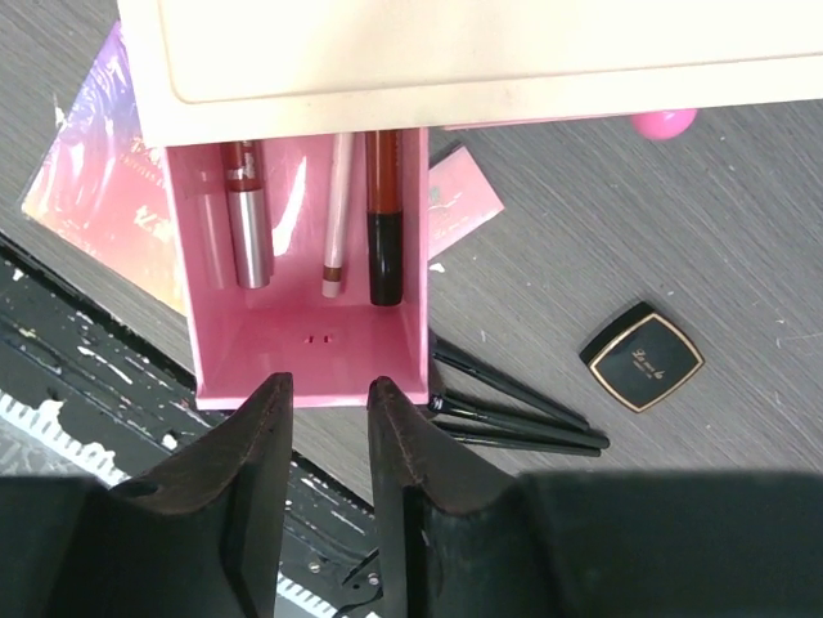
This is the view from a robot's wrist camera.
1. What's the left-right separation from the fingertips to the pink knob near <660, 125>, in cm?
10.5 centimetres to the right
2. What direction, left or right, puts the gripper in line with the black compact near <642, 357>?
right
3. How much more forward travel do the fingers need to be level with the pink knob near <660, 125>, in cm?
7.5 centimetres
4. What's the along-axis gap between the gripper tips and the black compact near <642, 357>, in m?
0.153 metres
